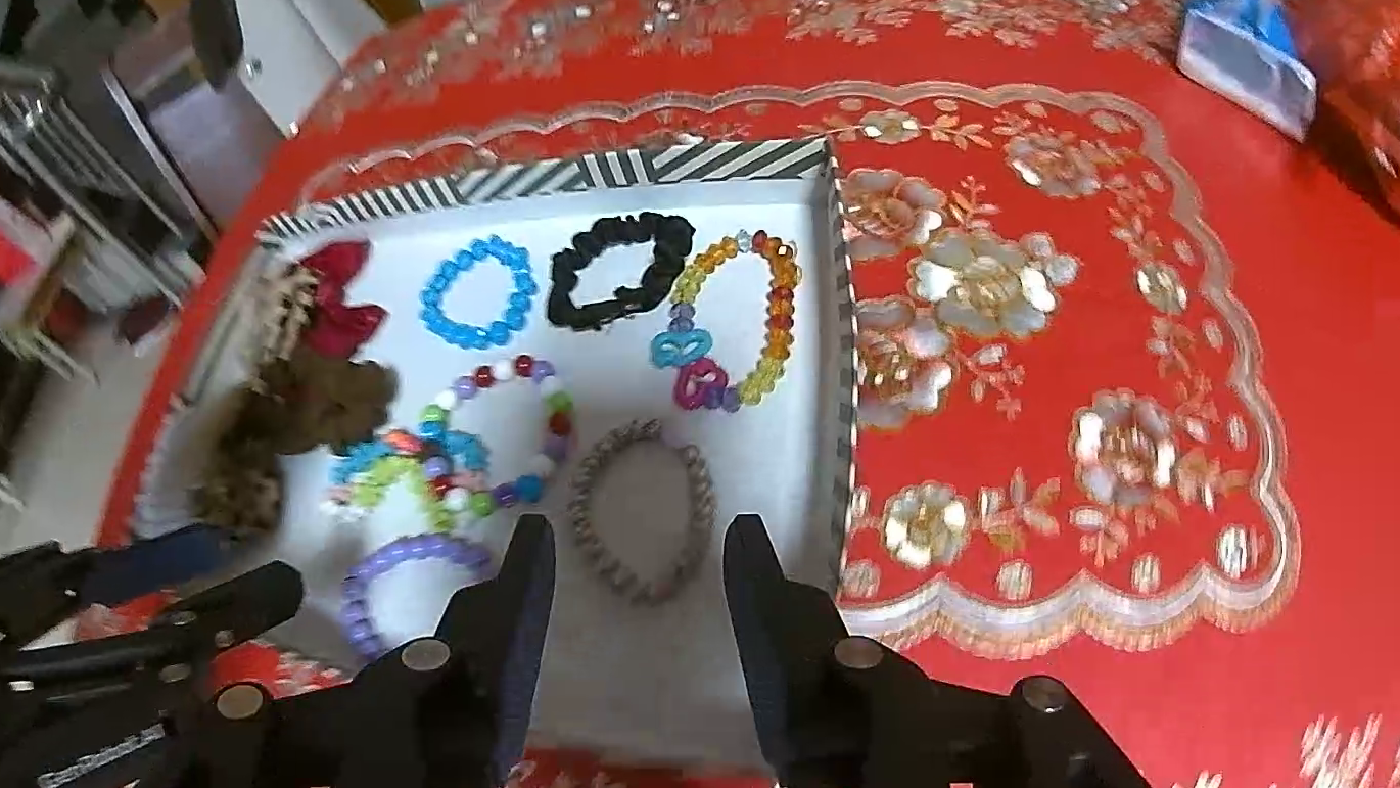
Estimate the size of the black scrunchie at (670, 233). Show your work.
Actual size ≈ 5.9 cm
Edge pixels: (551, 279), (684, 262)
Apparent size = √((684 - 551)² + (279 - 262)²) = 134 px
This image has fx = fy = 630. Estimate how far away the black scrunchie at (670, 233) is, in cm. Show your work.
Depth = focal length × actual size / apparent size = 630 × 5.9 / 134 = 27.7 cm
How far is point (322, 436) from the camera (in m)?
0.260
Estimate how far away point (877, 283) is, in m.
0.237
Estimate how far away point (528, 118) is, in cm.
36.9
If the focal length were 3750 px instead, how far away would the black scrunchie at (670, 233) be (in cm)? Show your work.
Depth = focal length × actual size / apparent size = 3750 × 5.9 / 134 = 165.1 cm
